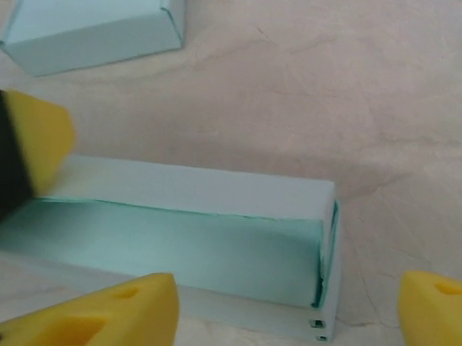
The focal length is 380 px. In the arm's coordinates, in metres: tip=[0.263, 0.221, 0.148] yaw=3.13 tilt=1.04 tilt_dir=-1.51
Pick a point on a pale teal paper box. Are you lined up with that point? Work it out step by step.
Pale teal paper box: pixel (110, 9)
Where the gripper would land if it went straight down: (300, 317)
Gap right in the image ~ -0.162 m
Gap up in the image ~ 0.257 m
Image right, in the arm's axes = (cos(yaw), sin(yaw)) = (cos(3.13), sin(3.13)) = (-1.000, 0.012)
Image up, in the arm's axes = (-sin(yaw), cos(yaw)) = (-0.012, -1.000)
Move = gap right * image right + gap up * image up = -0.162 * (-1.000, 0.012) + 0.257 * (-0.012, -1.000) = (0.159, -0.259) m
Target = tip + move = (0.263, 0.221) + (0.159, -0.259) = (0.422, -0.038) m
Distance to move = sqrt(0.159**2 + (-0.259)**2) = 0.304 m
Lined up (within 0.02 m)? 0.304 >= 0.02, so no
